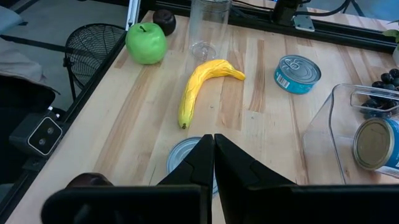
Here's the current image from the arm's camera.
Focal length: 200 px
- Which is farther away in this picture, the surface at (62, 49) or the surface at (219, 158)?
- Checking the surface at (62, 49) against the surface at (219, 158), the farther from the camera turns out to be the surface at (62, 49).
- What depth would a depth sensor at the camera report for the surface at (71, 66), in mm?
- The surface at (71, 66) has a depth from the camera of 1132 mm.
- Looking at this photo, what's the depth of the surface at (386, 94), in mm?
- Along the camera's viewing axis, the surface at (386, 94) is 289 mm out.
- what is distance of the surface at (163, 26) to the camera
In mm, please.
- The image puts the surface at (163, 26) at a depth of 456 mm.
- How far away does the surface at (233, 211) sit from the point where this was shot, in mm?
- Looking through the camera, the surface at (233, 211) is about 71 mm away.
